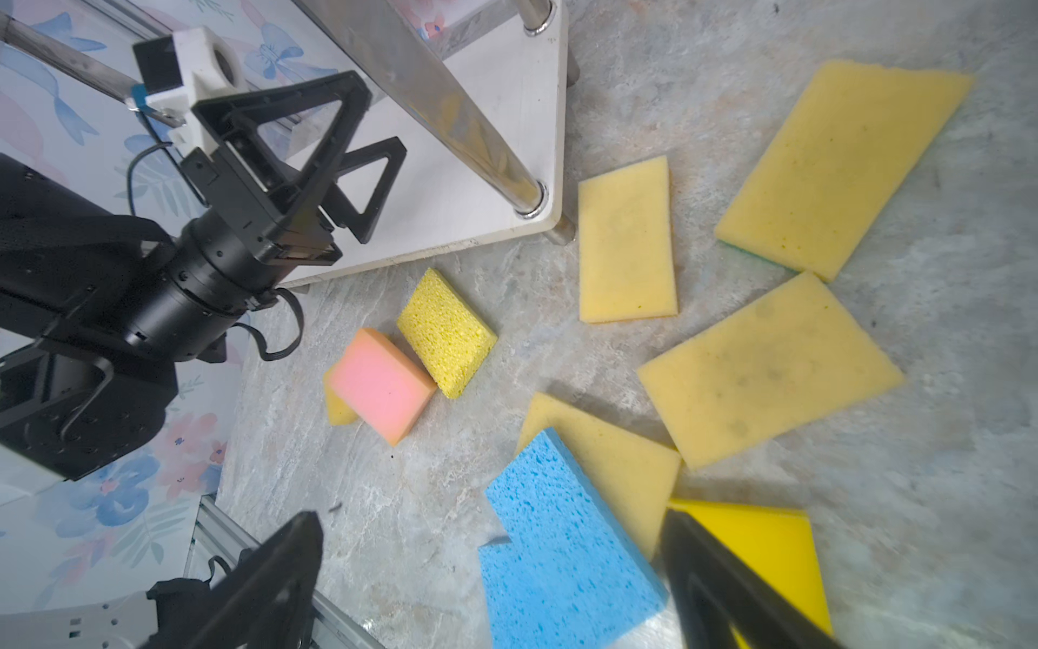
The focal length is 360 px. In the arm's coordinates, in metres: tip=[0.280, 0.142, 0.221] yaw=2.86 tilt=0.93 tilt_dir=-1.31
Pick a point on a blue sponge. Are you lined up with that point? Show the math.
Blue sponge: at (571, 582)
Where the gripper would land if lowered vertically: (647, 474)
Error right in the image ≈ -0.056 m
Error up in the image ≈ -0.066 m
Image right, in the arm's axes = (cos(yaw), sin(yaw)) = (cos(2.86), sin(2.86)) = (-0.961, 0.278)
Image up, in the arm's axes = (-sin(yaw), cos(yaw)) = (-0.278, -0.961)
Move = error right × image right + error up × image up = -0.056 × (-0.961, 0.278) + (-0.066) × (-0.278, -0.961) = (0.072, 0.048) m
Goal = tip + move = (0.280, 0.142) + (0.072, 0.048) = (0.352, 0.190) m
Distance to move = √(0.072² + 0.048²) = 0.087 m
Lined up (within 0.02 m)? 0.087 ≥ 0.02, so no
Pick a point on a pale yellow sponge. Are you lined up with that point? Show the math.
Pale yellow sponge: at (452, 339)
Where the gripper would land if lowered vertically: (647, 474)
Error right in the image ≈ -0.178 m
Error up in the image ≈ 0.115 m
Image right, in the arm's axes = (cos(yaw), sin(yaw)) = (cos(2.86), sin(2.86)) = (-0.961, 0.278)
Image up, in the arm's axes = (-sin(yaw), cos(yaw)) = (-0.278, -0.961)
Move = error right × image right + error up × image up = -0.178 × (-0.961, 0.278) + 0.115 × (-0.278, -0.961) = (0.139, -0.160) m
Goal = tip + move = (0.280, 0.142) + (0.139, -0.160) = (0.419, -0.018) m
Distance to move = √(0.139² + (-0.160)²) = 0.212 m
Lined up (within 0.02 m)? 0.212 ≥ 0.02, so no
